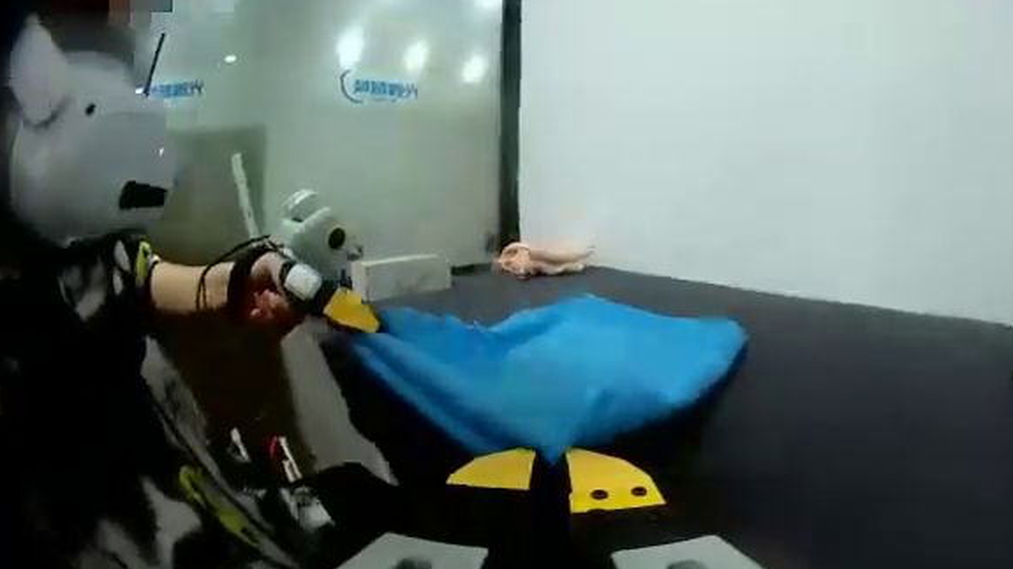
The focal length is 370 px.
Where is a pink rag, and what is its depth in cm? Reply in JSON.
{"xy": [541, 259], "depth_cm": 84.6}
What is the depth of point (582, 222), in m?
1.018
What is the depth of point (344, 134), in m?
0.847
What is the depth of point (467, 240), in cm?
117.1
